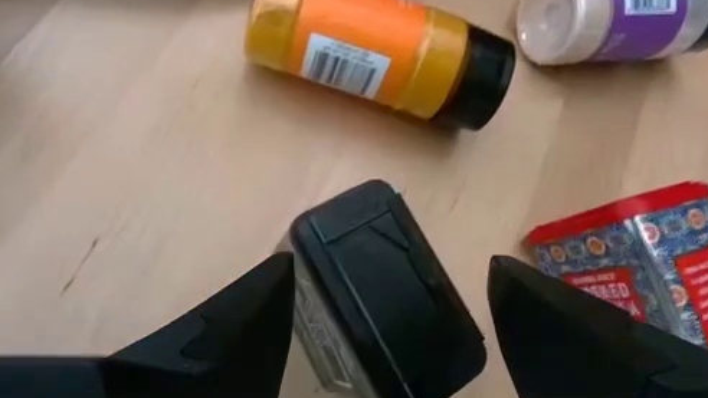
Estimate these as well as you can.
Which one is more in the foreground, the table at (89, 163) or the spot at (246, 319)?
the spot at (246, 319)

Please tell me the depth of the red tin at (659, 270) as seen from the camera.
6.4 in

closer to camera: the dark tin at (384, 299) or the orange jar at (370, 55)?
the dark tin

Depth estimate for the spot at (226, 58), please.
8.4 in

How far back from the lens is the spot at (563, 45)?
9.2 in

